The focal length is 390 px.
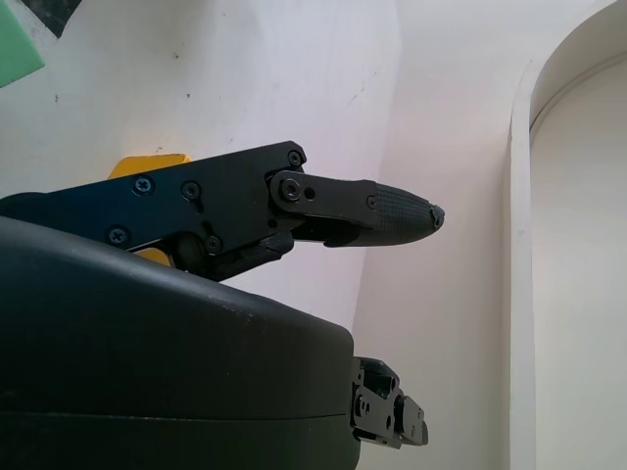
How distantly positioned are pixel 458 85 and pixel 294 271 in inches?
36.27

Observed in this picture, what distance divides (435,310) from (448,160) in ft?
1.356

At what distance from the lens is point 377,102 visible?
0.731m

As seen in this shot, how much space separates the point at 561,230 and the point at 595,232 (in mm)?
62

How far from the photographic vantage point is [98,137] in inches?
7.97

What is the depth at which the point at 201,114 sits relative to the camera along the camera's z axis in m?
0.278

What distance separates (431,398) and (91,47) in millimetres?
761

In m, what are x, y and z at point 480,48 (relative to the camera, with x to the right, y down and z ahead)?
(0.478, -0.564, 1.147)

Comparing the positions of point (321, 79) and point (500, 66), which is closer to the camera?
point (321, 79)

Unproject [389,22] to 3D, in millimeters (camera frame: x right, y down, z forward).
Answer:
(142, -447, 797)

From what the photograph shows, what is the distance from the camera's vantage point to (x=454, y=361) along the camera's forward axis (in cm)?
76.7

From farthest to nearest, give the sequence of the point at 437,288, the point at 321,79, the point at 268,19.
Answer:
the point at 437,288 > the point at 321,79 > the point at 268,19

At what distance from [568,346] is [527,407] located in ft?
0.849

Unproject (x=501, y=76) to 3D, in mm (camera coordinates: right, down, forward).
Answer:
(508, -451, 1080)

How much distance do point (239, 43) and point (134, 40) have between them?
113 mm

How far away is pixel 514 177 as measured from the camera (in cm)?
74.2

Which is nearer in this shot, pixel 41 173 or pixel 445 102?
pixel 41 173

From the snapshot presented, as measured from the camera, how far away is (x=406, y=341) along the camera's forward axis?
810 millimetres

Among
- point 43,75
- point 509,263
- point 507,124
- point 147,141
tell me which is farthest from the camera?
point 507,124

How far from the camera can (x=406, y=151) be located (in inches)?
41.31

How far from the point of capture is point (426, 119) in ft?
3.546

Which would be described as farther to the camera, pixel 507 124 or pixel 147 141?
pixel 507 124

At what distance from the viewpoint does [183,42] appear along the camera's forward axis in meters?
0.257
